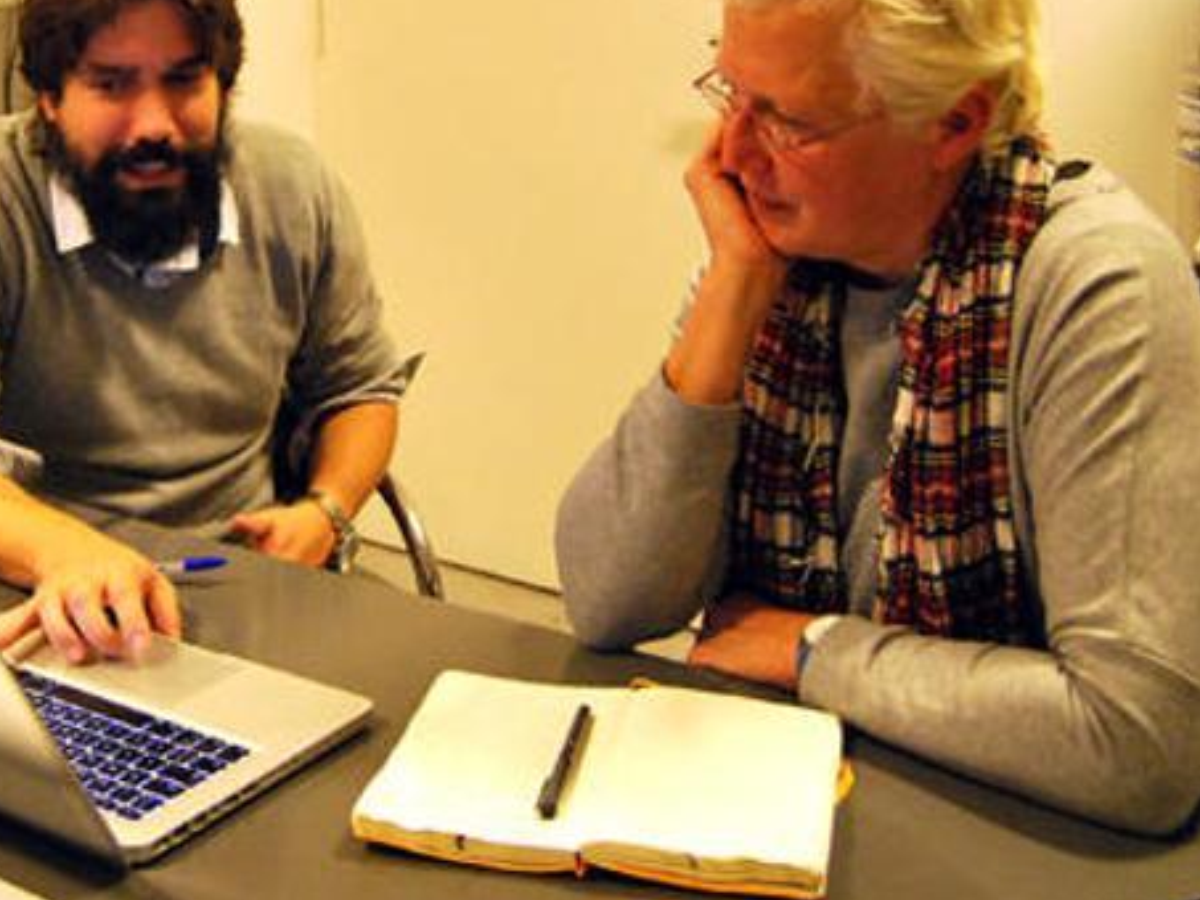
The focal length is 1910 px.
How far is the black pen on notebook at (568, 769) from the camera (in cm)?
123.6
